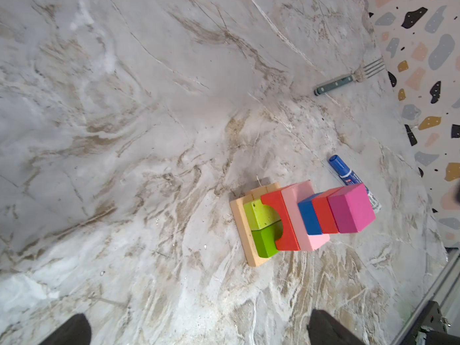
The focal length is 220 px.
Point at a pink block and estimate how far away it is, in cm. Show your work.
Position in the image: (353, 212)
Edge pixels: (333, 216), (370, 202)
Size in pixels = √((370 - 333)² + (216 - 202)²) = 40 px
Physical size ≈ 3.2 cm
Depth = focal length × physical size / size in pixels = 220 × 3.2 / 40 = 17.6 cm
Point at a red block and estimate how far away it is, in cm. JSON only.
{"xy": [320, 201], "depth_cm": 19.0}
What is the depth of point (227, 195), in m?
0.27
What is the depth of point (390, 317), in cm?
38.3
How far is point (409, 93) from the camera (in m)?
0.56
